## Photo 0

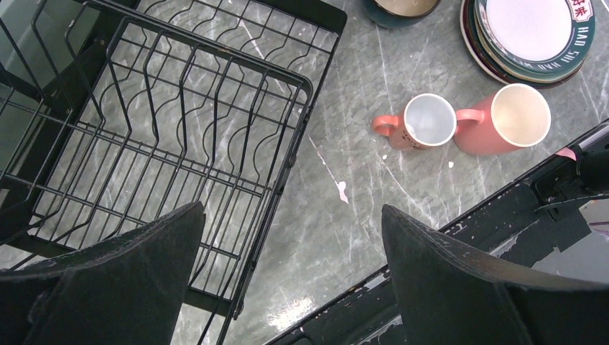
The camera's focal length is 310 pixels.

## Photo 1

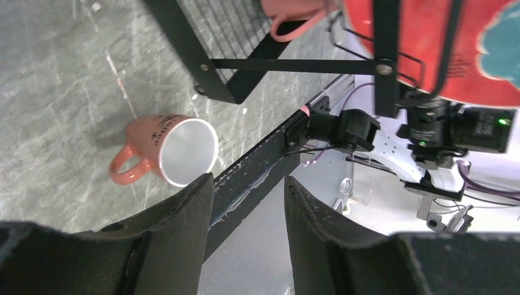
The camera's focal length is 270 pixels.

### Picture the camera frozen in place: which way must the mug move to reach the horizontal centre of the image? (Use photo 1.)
right

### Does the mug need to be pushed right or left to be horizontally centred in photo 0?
left

